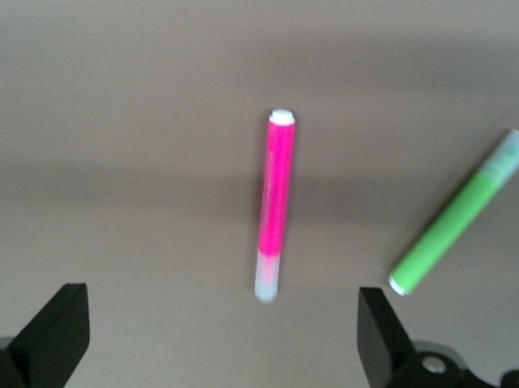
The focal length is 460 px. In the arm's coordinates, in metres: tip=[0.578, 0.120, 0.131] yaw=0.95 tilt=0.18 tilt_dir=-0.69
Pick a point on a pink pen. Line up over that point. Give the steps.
Pink pen: pixel (280, 138)
Going straight down, the gripper lands at: (241, 163)
Offset right in the image ≈ 0.024 m
Offset up in the image ≈ 0.021 m
Image right, in the arm's axes = (cos(yaw), sin(yaw)) = (cos(0.95), sin(0.95)) = (0.582, 0.813)
Image up, in the arm's axes = (-sin(yaw), cos(yaw)) = (-0.813, 0.582)
Move = offset right × image right + offset up × image up = 0.024 × (0.582, 0.813) + 0.021 × (-0.813, 0.582) = (-0.003, 0.032) m
Target = tip + move = (0.578, 0.120) + (-0.003, 0.032) = (0.575, 0.152) m
Length of the move = √((-0.003)² + 0.032²) = 0.032 m
Lined up to begin with (within 0.02 m)? 0.032 ≥ 0.02, so no
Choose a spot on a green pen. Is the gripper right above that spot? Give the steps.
Green pen: pixel (518, 146)
Going straight down, the gripper lands at: (241, 163)
Offset right in the image ≈ 0.168 m
Offset up in the image ≈ 0.013 m
Image right, in the arm's axes = (cos(yaw), sin(yaw)) = (cos(0.95), sin(0.95)) = (0.582, 0.813)
Image up, in the arm's axes = (-sin(yaw), cos(yaw)) = (-0.813, 0.582)
Move = offset right × image right + offset up × image up = 0.168 × (0.582, 0.813) + 0.013 × (-0.813, 0.582) = (0.087, 0.144) m
Target = tip + move = (0.578, 0.120) + (0.087, 0.144) = (0.665, 0.264) m
Length of the move = √(0.087² + 0.144²) = 0.168 m
Lined up (within 0.02 m)? 0.168 ≥ 0.02, so no
